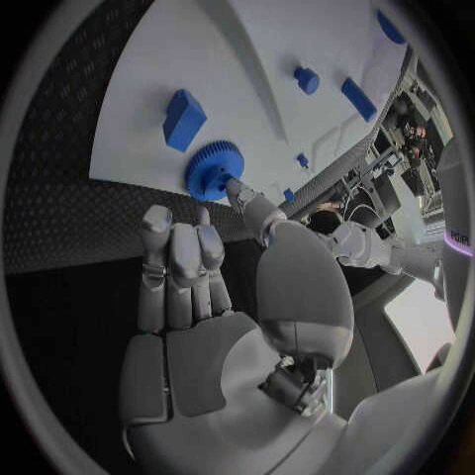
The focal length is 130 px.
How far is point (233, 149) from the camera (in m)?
0.106
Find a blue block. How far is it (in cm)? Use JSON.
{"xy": [182, 118], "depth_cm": 5.0}
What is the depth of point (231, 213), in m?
0.258
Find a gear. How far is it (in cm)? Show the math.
Position in the image: (213, 171)
Edges: (193, 196), (234, 144)
Size in the image = sqrt((234 - 193)^2 + (196 - 144)^2) = 66 px
Real size: about 5.5 cm
Distance = focal length * real size / size in the image = 130 * 5.5 / 66 = 10.8 cm
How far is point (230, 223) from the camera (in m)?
0.306
